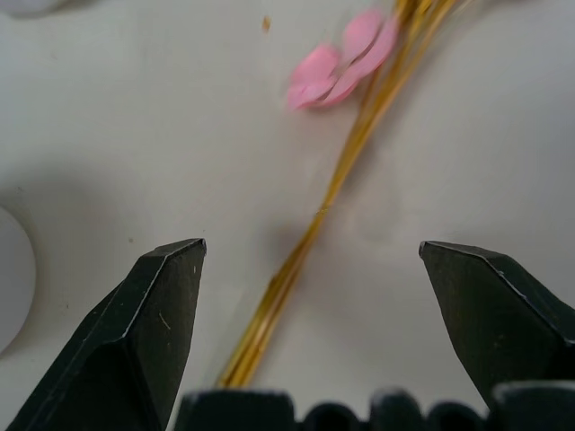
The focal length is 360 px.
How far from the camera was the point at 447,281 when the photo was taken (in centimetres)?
9.0

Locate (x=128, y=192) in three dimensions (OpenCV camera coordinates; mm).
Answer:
(-63, -9, 146)

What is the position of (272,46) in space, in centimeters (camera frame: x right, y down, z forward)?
(-0.4, -7.0, 14.6)

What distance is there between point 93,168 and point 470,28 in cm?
16.1

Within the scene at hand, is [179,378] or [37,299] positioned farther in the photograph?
[37,299]

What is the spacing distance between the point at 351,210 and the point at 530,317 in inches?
2.91

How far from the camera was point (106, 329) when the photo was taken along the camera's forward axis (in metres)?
0.059

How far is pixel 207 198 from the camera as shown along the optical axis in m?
0.140

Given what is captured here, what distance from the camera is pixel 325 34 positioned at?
14.2 centimetres

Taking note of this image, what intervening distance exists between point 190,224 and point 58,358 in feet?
0.277

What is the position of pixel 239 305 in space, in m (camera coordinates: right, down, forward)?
(-0.016, 0.034, 0.132)

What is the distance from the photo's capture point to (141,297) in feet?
0.212

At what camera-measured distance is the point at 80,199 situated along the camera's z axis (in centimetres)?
14.8

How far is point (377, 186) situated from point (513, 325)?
73 mm

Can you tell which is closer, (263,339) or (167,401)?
(167,401)

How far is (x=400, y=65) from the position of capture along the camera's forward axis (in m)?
0.133

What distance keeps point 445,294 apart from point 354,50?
0.090m

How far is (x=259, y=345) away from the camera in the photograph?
0.129m

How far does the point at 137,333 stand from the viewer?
0.060 m

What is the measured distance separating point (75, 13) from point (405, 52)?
5.94 inches

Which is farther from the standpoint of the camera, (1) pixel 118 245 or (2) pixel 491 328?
(1) pixel 118 245
